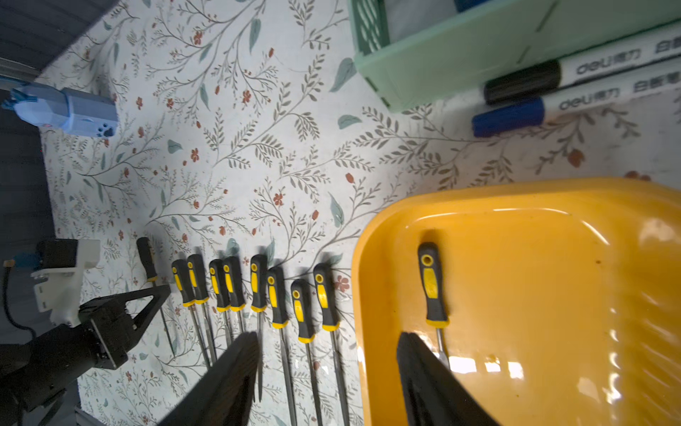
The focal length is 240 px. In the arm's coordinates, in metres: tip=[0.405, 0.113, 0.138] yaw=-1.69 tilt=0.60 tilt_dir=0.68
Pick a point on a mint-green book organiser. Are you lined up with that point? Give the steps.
Mint-green book organiser: at (504, 36)
Going straight down, the gripper lands at: (392, 266)
Gap right in the picture ~ 0.063 m
Gap up in the picture ~ 0.130 m
Picture right, in the arm's axes = (cos(yaw), sin(yaw)) = (cos(-1.69), sin(-1.69)) = (-0.119, -0.993)
Picture up, in the arm's axes = (-sin(yaw), cos(yaw)) = (0.993, -0.119)
Move = gap right * picture right + gap up * picture up = 0.063 * (-0.119, -0.993) + 0.130 * (0.993, -0.119) = (0.122, -0.078) m
Target = tip + move = (0.405, 0.113) + (0.122, -0.078) = (0.527, 0.035) m
Length of the move = sqrt(0.122**2 + (-0.078)**2) = 0.145 m
Lined up (within 0.02 m)? 0.145 >= 0.02, so no
